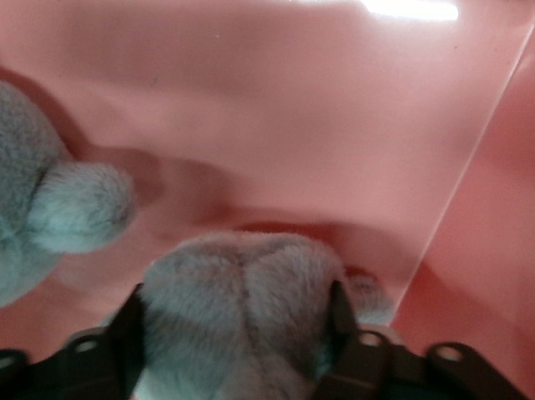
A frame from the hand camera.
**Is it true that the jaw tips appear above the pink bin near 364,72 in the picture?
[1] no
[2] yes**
[1] no

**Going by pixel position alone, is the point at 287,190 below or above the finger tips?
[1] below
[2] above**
[2] above

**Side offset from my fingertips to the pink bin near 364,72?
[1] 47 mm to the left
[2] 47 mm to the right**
[2] 47 mm to the right

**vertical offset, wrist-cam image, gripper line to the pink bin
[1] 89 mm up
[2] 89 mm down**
[1] 89 mm up

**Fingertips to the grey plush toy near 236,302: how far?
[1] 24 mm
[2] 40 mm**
[2] 40 mm

